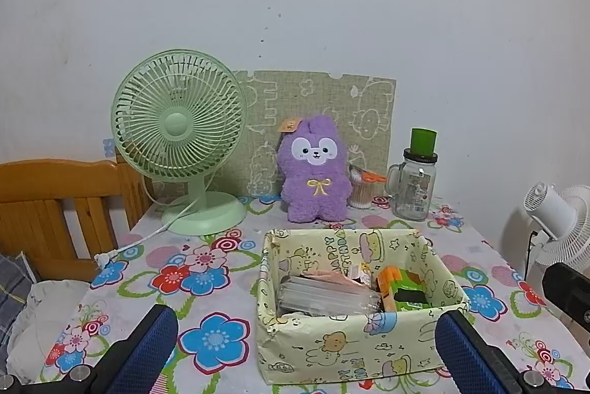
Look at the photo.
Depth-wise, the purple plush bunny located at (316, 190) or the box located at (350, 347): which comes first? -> Should be the box.
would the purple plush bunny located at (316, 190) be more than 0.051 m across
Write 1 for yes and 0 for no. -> 1
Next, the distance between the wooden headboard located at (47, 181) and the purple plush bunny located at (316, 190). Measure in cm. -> ~68.9 cm
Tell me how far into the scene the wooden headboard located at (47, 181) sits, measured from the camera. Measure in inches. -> It's about 23.4 in away.
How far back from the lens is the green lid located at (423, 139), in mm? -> It's roughly 562 mm from the lens.
